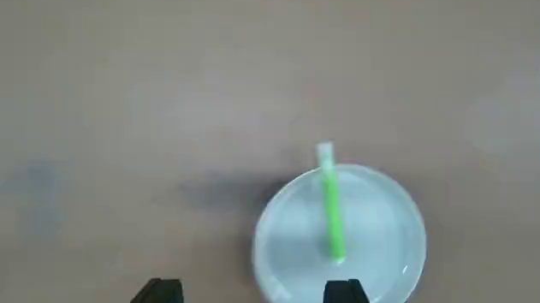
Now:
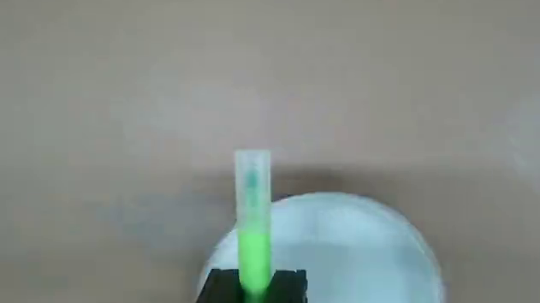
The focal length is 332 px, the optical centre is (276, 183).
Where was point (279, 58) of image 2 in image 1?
[306, 70]
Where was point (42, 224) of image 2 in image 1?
[131, 194]
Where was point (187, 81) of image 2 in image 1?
[239, 87]
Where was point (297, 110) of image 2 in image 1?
[319, 107]
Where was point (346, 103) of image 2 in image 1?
[354, 102]
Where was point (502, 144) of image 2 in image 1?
[465, 129]
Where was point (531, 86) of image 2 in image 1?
[484, 88]
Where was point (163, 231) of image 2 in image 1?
[222, 197]
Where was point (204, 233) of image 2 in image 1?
[253, 198]
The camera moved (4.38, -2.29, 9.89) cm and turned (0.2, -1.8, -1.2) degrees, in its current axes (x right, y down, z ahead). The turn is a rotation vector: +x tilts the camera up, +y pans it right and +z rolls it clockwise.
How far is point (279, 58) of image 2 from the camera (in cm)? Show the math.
Match in image 1: (306, 70)
Lens distortion: small
Corrected for the turn = (306, 70) rotated by (-0.2, 1.8, 1.2) degrees = (319, 72)
Disparity in x = 319 - 279 = 40 px
Pixels from centre = 319 - 276 = 43 px
Depth = (focal length * move right - pixels from centre * move ahead) / disparity = (332 * 4.38 - 43 * 9.89) / 40 = (1454.16 - 425.27) / 40 = 1028.89 / 40 = 25.7 cm
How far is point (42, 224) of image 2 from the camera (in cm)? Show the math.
Match in image 1: (131, 194)
Lens distortion: small
Corrected for the turn = (131, 194) rotated by (-0.2, 1.8, 1.2) degrees = (143, 192)
Disparity in x = 143 - 42 = 101 px
Pixels from centre = 143 - 276 = -133 px
Depth = (focal length * move right - pixels from centre * move ahead) / disparity = (332 * 4.38 - (-133) * 9.89) / 101 = (1454.16 - (-1315.37)) / 101 = 2769.53 / 101 = 27.4 cm
